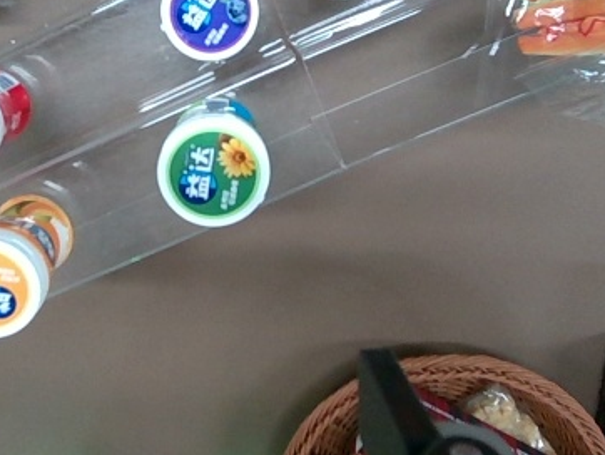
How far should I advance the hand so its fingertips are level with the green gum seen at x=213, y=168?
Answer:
It's 15.9 cm.
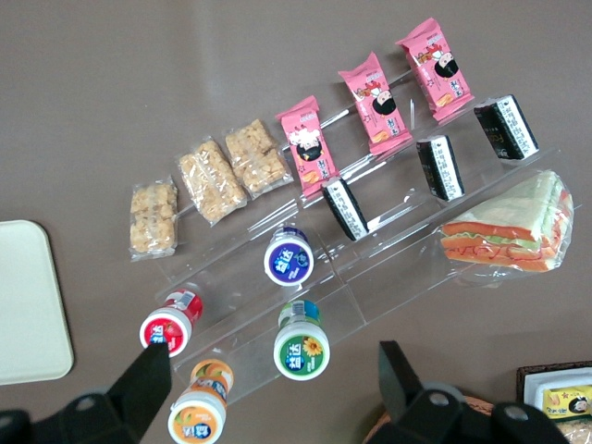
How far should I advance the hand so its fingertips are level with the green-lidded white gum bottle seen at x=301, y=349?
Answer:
It's 17.7 cm.
